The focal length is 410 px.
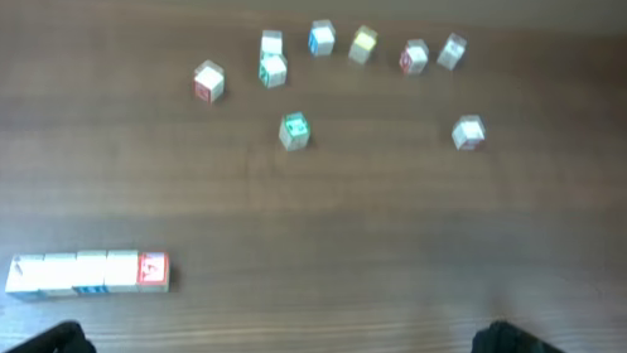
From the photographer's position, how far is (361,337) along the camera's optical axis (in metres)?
0.448

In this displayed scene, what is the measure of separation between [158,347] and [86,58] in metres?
0.413

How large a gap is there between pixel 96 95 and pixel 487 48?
2.174 ft

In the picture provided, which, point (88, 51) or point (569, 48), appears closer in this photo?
point (88, 51)

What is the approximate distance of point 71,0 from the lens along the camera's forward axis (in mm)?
614

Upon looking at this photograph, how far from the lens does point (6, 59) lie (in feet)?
1.753

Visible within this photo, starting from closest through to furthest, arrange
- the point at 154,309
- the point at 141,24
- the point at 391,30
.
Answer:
the point at 154,309, the point at 141,24, the point at 391,30

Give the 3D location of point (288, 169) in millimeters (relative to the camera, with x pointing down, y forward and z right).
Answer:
(-9, 542, -34)

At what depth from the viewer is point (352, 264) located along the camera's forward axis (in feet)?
1.612

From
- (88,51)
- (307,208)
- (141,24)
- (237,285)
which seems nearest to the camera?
(237,285)

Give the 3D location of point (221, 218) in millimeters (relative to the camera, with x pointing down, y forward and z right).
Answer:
(51, 484, -111)

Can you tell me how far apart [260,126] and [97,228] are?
0.245 m

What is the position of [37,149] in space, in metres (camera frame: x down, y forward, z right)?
(-0.033, 0.477, -0.336)

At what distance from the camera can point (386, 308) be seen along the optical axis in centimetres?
47.2

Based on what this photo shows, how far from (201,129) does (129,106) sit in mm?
101

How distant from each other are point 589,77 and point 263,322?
2.470 ft

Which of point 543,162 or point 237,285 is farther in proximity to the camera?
point 543,162

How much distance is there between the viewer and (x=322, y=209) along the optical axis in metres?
0.521

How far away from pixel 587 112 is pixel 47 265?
0.841m

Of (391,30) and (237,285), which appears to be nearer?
(237,285)

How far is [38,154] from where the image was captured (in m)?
0.474

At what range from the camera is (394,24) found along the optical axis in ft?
2.463

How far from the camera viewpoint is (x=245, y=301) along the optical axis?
1.442ft
